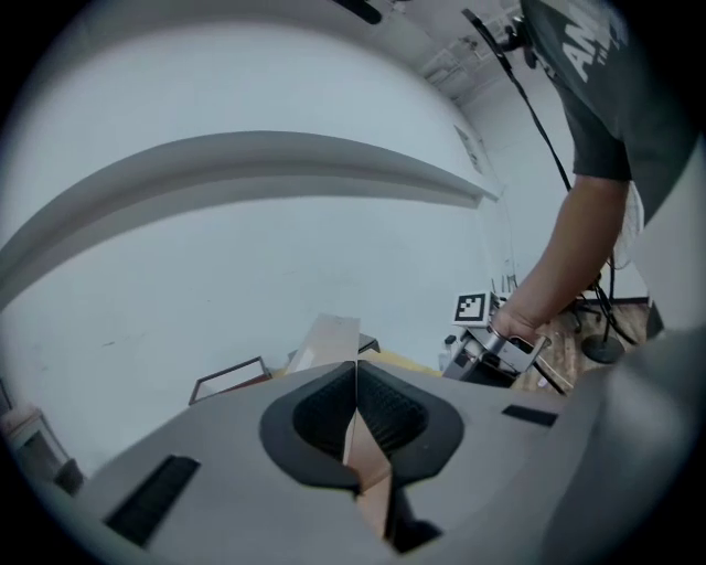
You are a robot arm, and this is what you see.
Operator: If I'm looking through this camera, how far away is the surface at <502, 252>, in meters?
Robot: 1.589 m, roughly.
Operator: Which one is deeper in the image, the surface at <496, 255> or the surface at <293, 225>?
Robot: My answer is the surface at <496, 255>.
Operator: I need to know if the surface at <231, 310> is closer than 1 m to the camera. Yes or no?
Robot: Yes.
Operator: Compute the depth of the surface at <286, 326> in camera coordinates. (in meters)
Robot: About 0.539 m.
